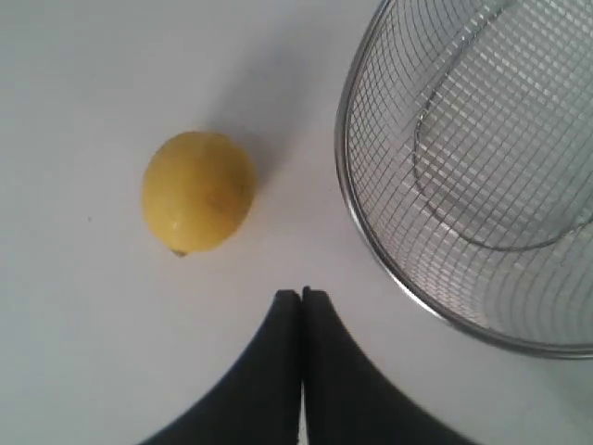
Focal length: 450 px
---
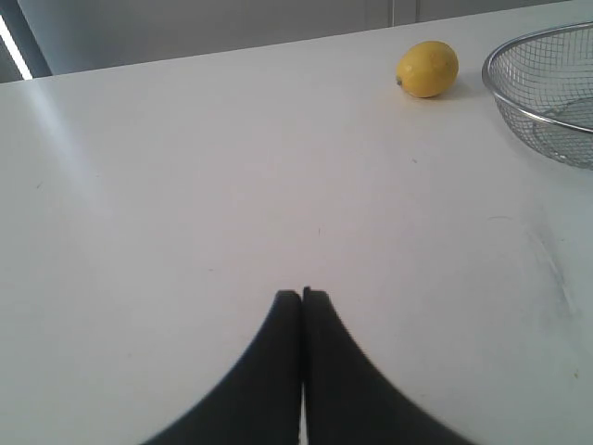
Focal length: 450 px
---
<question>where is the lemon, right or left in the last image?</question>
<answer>right</answer>
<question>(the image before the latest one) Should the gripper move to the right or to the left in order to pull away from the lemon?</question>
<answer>right</answer>
